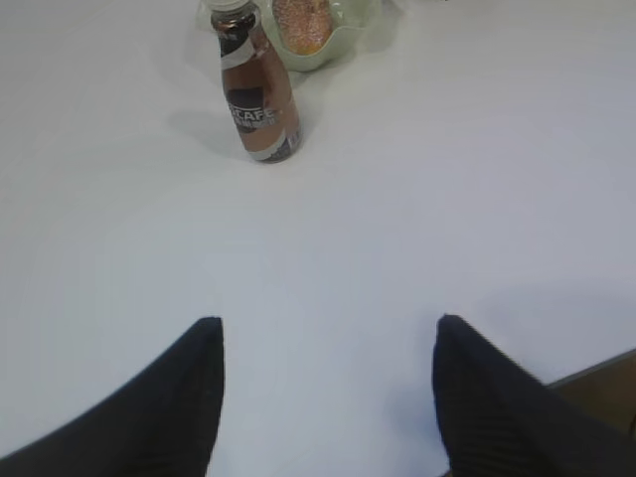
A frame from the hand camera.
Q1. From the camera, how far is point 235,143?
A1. about 49.1 cm

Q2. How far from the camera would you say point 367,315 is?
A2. about 36.0 cm

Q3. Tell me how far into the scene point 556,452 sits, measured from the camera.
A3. about 6.6 cm

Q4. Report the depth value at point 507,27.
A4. about 53.4 cm

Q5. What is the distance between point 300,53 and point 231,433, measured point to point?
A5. about 37.0 cm

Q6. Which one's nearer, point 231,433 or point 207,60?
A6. point 231,433

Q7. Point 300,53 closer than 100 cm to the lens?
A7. yes

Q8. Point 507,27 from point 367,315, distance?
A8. about 37.0 cm

